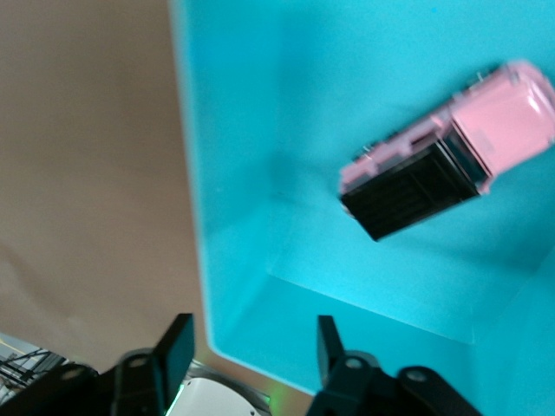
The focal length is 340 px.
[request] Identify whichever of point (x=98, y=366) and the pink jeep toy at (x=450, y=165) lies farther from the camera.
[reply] point (x=98, y=366)
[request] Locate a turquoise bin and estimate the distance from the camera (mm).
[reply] (x=233, y=261), 278 mm
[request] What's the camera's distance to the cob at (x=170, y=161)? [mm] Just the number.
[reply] Not in this picture.
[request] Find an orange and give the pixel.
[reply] Not in the image.
